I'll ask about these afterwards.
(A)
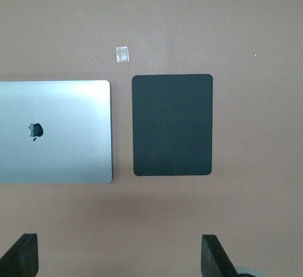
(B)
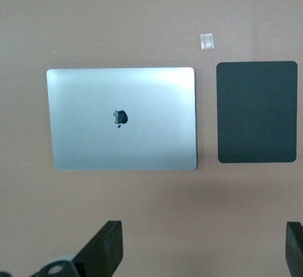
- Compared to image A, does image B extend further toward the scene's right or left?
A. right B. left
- B. left
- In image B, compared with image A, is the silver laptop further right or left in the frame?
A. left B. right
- B. right
